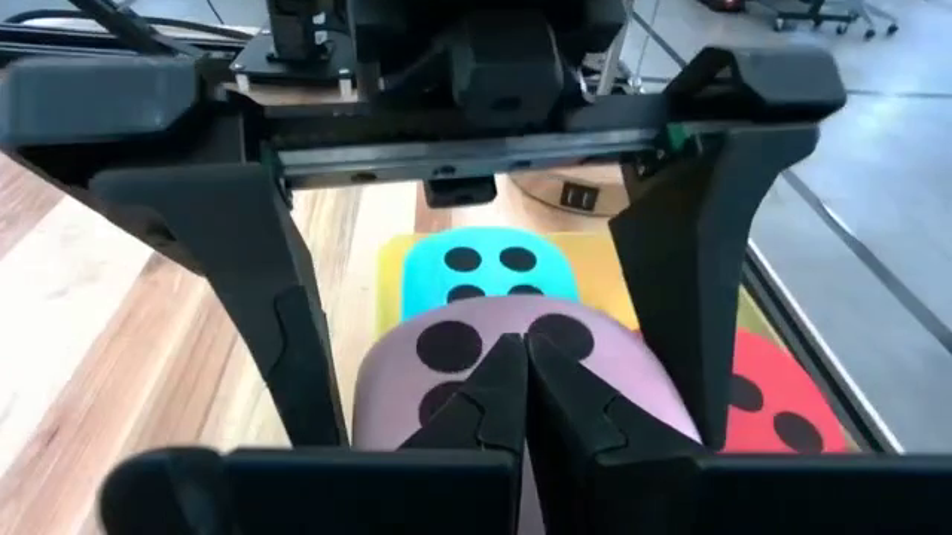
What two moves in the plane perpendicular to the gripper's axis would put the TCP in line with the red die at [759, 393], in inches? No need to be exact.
4 inches right; 2 inches down

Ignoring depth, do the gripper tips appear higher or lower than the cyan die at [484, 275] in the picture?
lower

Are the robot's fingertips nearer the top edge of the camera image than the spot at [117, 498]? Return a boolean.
true

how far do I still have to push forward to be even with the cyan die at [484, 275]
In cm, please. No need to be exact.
10 centimetres

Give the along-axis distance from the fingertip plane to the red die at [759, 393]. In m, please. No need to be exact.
0.06 metres

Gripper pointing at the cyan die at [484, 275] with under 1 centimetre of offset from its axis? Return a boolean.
false

